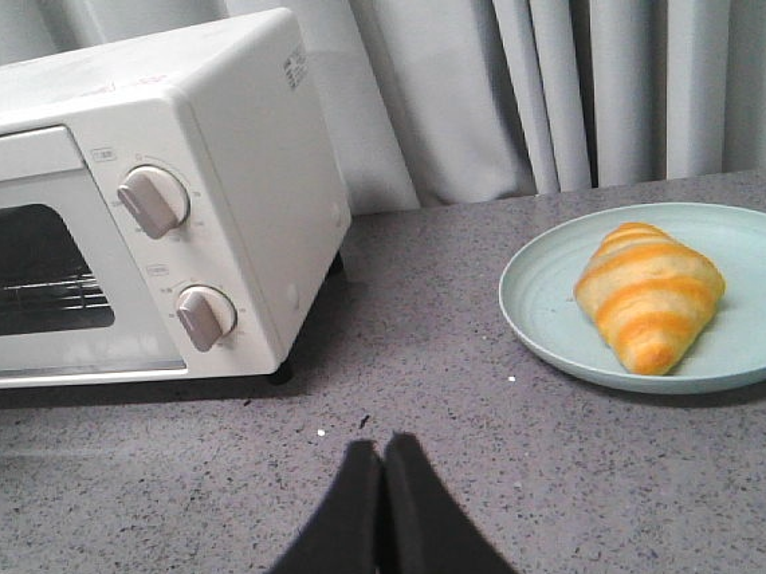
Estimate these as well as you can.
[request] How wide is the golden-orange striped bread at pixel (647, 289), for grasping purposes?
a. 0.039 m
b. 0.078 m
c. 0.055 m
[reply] b
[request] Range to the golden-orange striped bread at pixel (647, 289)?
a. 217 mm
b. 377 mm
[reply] b
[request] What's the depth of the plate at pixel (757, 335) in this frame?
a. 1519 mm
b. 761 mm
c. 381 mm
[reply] c
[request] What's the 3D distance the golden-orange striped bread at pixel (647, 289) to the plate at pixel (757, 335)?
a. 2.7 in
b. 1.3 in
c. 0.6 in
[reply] a
